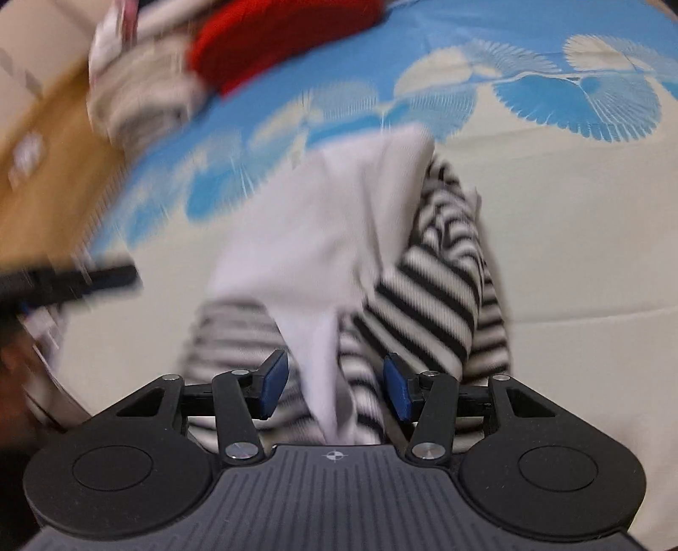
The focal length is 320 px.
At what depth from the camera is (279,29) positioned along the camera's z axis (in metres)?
0.644

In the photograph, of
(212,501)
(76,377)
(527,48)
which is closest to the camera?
(212,501)

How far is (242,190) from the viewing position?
494 millimetres

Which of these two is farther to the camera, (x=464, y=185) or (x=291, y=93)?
(x=291, y=93)

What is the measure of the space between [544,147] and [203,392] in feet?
1.167

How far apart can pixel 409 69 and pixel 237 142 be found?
0.382 metres

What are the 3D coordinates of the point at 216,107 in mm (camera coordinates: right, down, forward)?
(-390, -576, 868)

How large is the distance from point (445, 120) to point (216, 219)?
1.243 ft

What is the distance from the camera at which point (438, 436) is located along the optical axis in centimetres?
6.2

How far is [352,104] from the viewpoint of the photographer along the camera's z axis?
464mm

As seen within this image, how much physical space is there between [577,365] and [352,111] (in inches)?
18.03

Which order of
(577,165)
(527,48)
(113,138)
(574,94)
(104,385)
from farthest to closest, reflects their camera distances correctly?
(113,138), (104,385), (527,48), (574,94), (577,165)

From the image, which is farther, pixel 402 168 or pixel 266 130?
pixel 266 130

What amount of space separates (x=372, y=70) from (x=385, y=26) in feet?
0.894

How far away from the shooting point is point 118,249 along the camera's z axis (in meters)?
0.716

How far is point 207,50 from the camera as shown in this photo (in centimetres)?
68.2

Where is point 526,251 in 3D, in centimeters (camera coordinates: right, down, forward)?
(15.7, -2.7, 22.8)

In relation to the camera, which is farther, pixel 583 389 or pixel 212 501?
pixel 583 389

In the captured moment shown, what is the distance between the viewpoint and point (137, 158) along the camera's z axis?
3.632ft

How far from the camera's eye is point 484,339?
16.6 cm

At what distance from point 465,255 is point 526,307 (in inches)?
4.00

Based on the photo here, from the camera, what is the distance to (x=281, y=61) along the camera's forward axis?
75.2 cm

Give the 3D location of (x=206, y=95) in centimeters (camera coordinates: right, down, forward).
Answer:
(-43.4, -63.0, 86.3)
